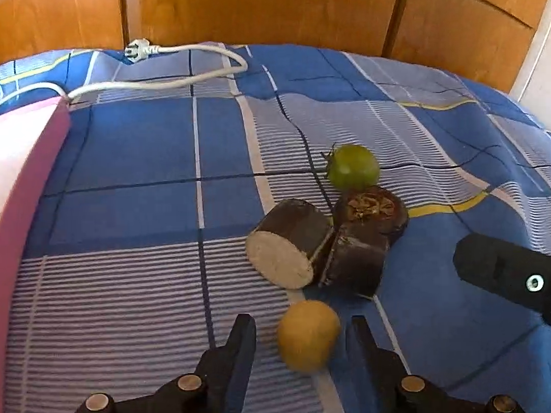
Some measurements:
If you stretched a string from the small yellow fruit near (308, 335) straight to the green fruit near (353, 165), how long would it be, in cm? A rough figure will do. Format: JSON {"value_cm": 11}
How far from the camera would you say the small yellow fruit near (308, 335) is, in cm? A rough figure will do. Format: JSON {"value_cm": 11}
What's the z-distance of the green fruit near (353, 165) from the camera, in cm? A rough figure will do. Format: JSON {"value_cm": 18}
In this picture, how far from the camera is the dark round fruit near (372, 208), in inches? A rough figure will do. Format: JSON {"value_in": 6}
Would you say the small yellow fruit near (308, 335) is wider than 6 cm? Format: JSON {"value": false}
